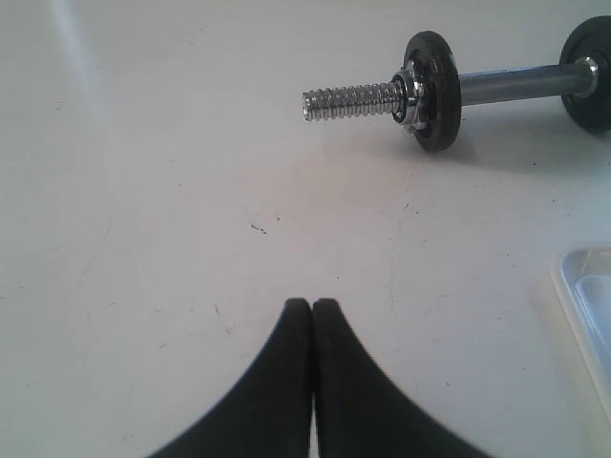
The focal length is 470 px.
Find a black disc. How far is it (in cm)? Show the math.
Position in the image: (430, 52)
Edges: (423, 31), (444, 148)
Span in the image = sqrt((444 - 423)^2 + (148 - 31)^2) = 119 px
True span: about 9.0 cm
Depth = focal length * true span / span in the image = 470 * 9.0 / 119 = 35.5 cm
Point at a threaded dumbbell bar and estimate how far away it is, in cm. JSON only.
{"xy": [425, 95], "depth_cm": 35.5}
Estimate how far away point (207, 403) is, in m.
0.244
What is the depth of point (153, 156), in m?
0.391
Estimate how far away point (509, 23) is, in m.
0.598
